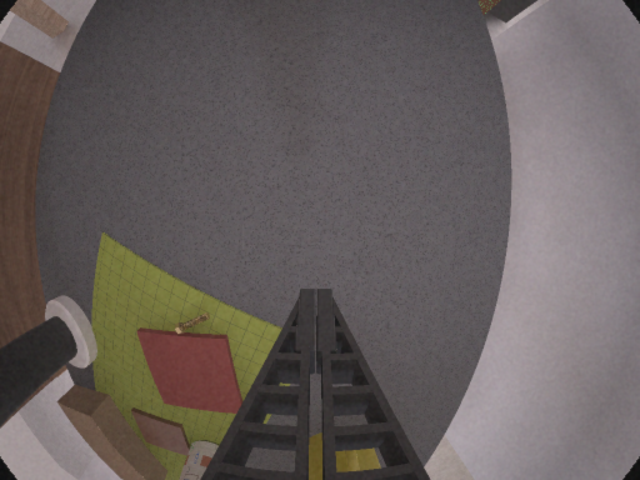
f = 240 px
- dist the bolt at x=190, y=323 to the spot at pixel x=551, y=209: 445 mm
- dist the spot at pixel x=338, y=1 to the spot at pixel x=461, y=245: 274 mm
- dist the spot at pixel x=488, y=321 to the tile at x=193, y=369: 314 mm
- dist the spot at pixel x=354, y=95 to the spot at pixel x=219, y=245: 164 mm
- the tile at x=193, y=369 depth (from camera): 179 mm
